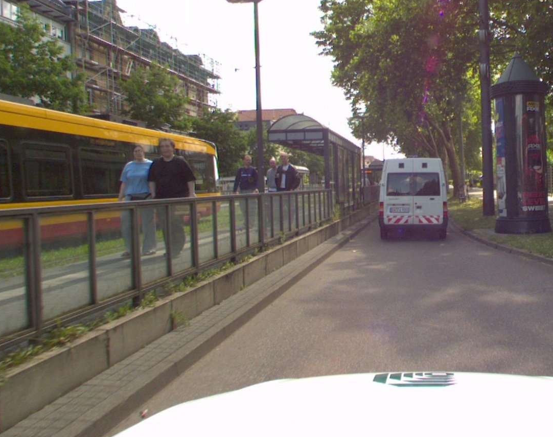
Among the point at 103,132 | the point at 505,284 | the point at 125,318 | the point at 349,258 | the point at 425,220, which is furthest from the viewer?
the point at 103,132

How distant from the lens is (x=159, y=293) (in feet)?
17.8

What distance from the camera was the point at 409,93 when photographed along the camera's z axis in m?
25.1

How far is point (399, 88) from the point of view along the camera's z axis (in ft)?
76.2

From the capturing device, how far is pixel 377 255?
10.8 metres

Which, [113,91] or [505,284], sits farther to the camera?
[113,91]

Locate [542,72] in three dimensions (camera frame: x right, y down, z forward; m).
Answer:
(9.03, -4.92, 15.08)

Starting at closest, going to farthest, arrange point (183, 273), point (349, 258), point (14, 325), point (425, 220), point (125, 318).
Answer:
point (14, 325) < point (125, 318) < point (183, 273) < point (349, 258) < point (425, 220)

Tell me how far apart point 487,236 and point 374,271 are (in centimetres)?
569

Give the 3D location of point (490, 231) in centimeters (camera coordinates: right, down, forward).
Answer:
(648, 44, 1404)

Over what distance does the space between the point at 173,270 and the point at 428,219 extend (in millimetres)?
8551

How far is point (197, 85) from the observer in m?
65.5

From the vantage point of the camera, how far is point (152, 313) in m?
5.03

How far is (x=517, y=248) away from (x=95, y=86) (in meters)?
45.0

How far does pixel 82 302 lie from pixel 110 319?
13.6 inches

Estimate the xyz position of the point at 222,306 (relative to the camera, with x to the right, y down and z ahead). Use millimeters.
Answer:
(-536, 1006, 6213)

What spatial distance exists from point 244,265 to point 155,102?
40.5 m

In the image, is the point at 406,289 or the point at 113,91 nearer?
the point at 406,289

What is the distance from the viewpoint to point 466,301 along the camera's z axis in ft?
20.0

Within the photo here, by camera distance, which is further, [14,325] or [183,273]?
[183,273]

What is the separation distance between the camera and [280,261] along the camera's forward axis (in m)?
9.01

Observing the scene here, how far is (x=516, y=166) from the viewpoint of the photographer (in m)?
12.8

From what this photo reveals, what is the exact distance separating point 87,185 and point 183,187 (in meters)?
6.56
